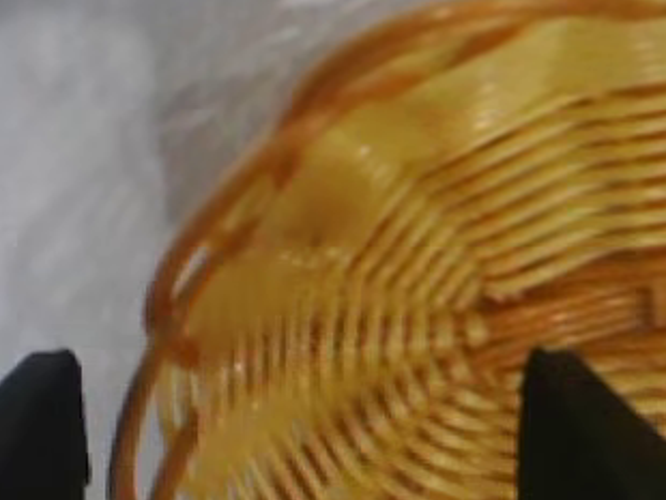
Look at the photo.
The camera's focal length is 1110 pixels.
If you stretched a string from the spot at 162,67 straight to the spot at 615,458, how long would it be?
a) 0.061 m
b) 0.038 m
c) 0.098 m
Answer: c
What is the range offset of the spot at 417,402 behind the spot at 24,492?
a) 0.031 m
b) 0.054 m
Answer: b
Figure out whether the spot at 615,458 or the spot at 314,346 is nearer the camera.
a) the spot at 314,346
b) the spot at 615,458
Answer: b
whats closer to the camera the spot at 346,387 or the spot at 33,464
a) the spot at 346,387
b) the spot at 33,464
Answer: b
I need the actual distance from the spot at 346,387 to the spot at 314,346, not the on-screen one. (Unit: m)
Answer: 0.008 m
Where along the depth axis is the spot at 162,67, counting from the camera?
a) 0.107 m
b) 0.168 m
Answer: b
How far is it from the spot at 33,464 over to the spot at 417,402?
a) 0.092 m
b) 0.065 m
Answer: b
